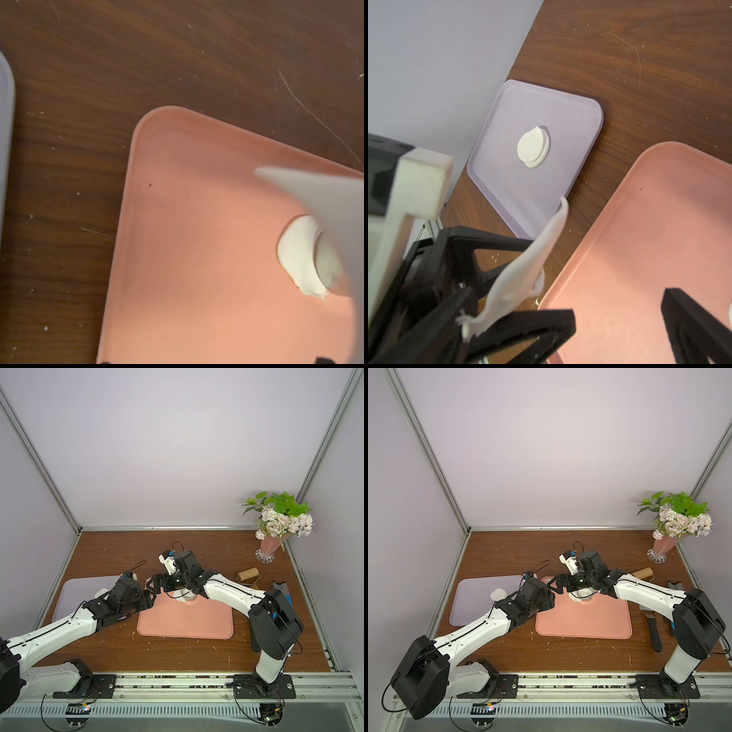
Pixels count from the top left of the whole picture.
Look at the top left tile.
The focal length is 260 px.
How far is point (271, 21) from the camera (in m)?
0.276
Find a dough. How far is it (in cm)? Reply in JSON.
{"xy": [297, 250], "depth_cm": 23.6}
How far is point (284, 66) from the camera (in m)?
0.273
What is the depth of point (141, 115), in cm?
20.0
